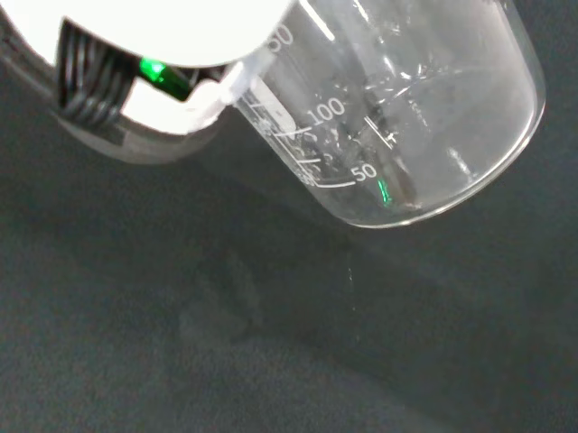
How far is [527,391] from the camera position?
306 millimetres

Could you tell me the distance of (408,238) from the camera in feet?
0.984

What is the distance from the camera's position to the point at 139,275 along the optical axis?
10.62 inches

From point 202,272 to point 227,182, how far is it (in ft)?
0.156

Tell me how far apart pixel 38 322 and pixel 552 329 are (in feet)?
0.885

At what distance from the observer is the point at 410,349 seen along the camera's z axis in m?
0.295

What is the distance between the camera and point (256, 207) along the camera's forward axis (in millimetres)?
284

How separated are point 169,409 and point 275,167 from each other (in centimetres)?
13.1

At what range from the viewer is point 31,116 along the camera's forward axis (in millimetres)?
265

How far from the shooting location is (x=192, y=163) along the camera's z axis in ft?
0.916

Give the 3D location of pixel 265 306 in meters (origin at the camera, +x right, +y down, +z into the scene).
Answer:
(-0.013, 0.046, 0.281)

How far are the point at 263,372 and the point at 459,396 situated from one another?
107 millimetres

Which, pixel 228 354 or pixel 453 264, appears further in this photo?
pixel 453 264

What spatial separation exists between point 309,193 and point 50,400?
15.9cm

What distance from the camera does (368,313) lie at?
0.957 ft

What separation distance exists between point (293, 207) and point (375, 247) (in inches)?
1.93

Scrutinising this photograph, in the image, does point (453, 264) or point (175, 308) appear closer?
point (175, 308)

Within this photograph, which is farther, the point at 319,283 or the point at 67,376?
the point at 319,283

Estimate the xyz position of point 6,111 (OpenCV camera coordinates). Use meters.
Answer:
(-0.135, -0.050, 0.263)

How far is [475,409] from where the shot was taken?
0.982 ft

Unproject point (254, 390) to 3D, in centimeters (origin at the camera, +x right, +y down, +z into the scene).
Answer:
(-1.9, 8.7, 27.7)
